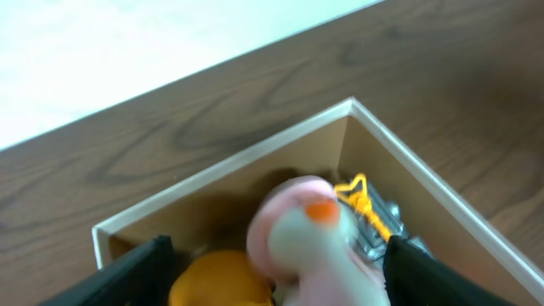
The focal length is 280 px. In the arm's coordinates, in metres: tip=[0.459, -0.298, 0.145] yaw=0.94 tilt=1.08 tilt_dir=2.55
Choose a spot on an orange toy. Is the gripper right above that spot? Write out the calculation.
Orange toy: at (219, 281)
Where the gripper would land: (282, 293)
Gap right in the picture ≈ -0.040 m
Gap up in the picture ≈ 0.007 m
Picture right, in the arm's axes = (cos(yaw), sin(yaw)) = (cos(0.94), sin(0.94)) = (0.590, 0.808)
Picture up, in the arm's axes = (-sin(yaw), cos(yaw)) = (-0.808, 0.590)
Move = gap right · picture right + gap up · picture up = -0.040 · (0.590, 0.808) + 0.007 · (-0.808, 0.590) = (-0.029, -0.028) m
New position = tip + move = (0.459, -0.298) + (-0.029, -0.028) = (0.430, -0.326) m
Distance to move = √((-0.029)² + (-0.028)²) = 0.040 m
Lined up (within 0.02 m)? 0.040 ≥ 0.02, so no
